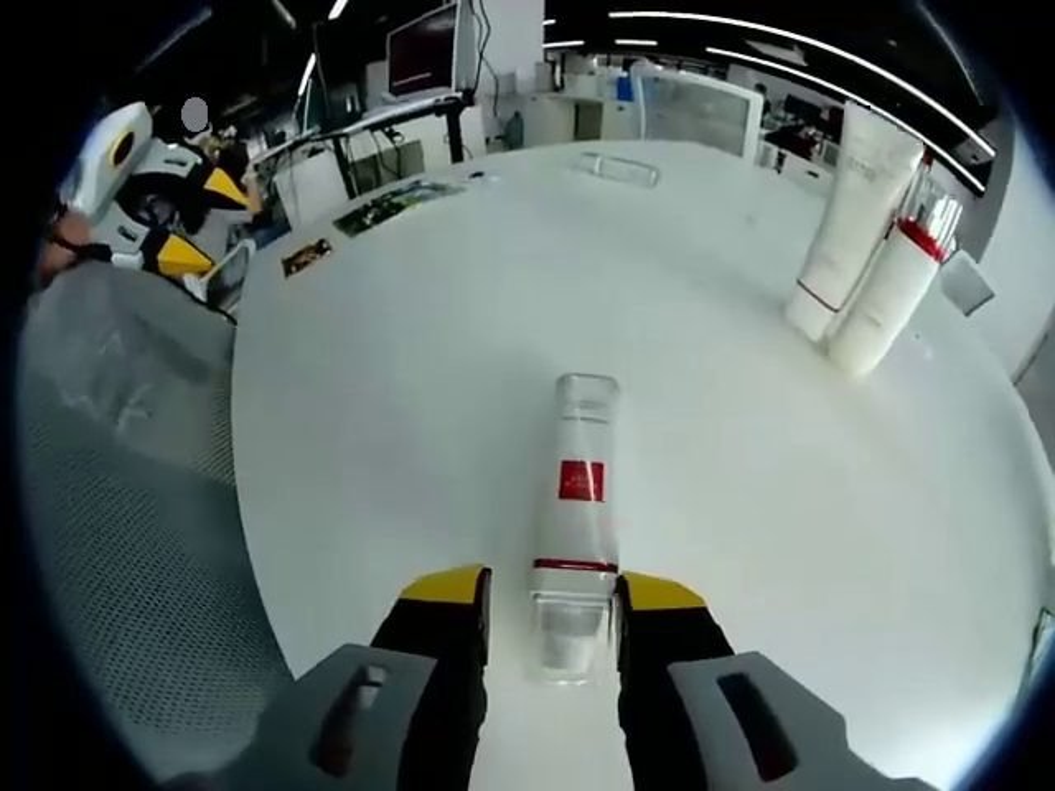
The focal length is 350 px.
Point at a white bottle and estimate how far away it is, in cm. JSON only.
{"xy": [577, 552], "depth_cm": 10.0}
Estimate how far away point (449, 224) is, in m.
0.300
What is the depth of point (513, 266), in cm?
24.7
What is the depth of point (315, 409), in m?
0.170
